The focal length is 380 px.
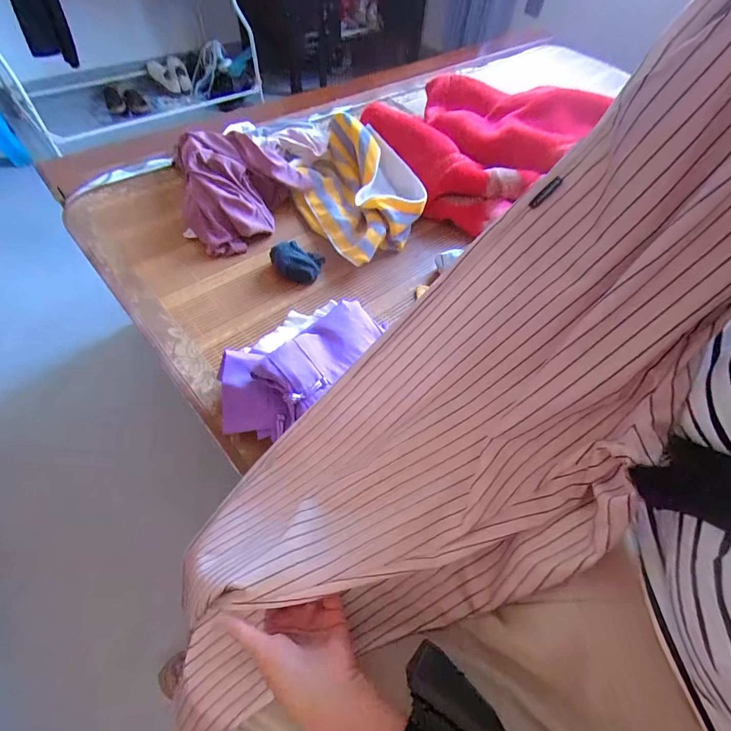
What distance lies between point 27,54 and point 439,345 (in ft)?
8.053

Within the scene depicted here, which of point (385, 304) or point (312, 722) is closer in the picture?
point (312, 722)

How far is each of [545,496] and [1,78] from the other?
2.695m

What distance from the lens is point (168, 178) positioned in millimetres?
857

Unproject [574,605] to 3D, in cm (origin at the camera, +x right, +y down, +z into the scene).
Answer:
(15.3, 17.5, 27.5)

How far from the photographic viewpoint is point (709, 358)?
0.233 m

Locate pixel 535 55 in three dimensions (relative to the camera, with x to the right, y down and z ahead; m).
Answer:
(0.665, -1.208, 1.466)

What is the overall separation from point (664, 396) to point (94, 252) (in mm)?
853

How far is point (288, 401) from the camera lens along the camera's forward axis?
46.1 centimetres

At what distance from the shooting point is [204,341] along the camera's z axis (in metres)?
0.591

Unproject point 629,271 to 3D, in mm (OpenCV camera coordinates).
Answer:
(173, -62, 247)

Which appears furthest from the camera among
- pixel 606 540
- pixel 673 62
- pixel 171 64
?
pixel 171 64

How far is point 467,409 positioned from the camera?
350mm

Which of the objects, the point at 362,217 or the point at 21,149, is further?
the point at 21,149

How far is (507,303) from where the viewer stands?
30.8 centimetres

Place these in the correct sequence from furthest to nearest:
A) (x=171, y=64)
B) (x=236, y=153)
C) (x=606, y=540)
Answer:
1. (x=171, y=64)
2. (x=236, y=153)
3. (x=606, y=540)

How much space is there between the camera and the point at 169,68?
2154 mm

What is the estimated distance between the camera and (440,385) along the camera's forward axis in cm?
35.9

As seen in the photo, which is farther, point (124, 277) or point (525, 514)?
point (124, 277)

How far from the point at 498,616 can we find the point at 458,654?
49 mm

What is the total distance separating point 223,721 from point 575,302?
466mm

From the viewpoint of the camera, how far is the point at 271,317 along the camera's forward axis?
2.067ft

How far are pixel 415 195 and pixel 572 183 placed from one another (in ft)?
2.078
